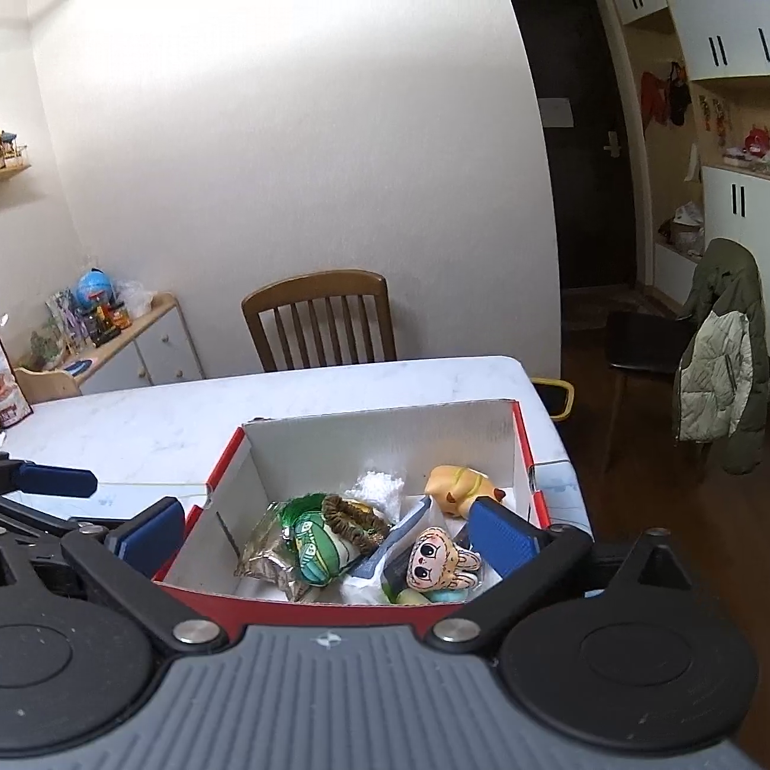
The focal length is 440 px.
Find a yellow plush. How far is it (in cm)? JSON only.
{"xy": [455, 487], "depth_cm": 39.1}
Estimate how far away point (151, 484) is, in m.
0.59
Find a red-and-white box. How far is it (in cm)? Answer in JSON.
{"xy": [270, 461], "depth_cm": 47.1}
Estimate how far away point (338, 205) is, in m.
1.25
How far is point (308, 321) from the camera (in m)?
1.38
